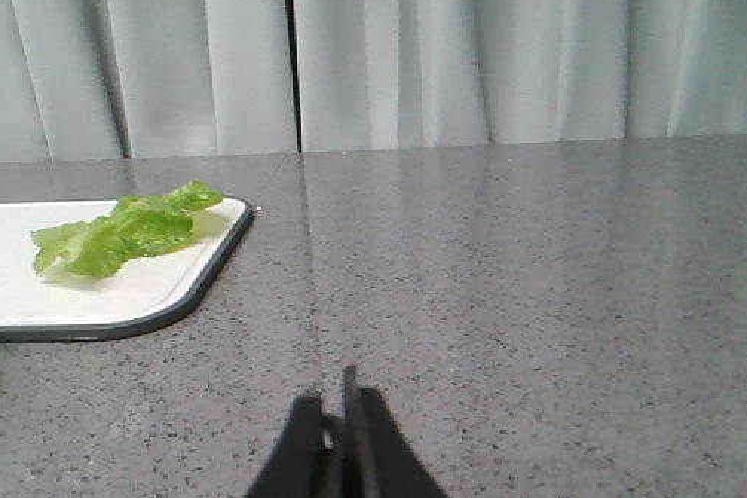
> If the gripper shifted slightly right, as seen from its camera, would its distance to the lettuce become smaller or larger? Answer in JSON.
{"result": "larger"}
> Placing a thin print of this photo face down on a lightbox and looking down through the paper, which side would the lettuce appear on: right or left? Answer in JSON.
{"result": "right"}
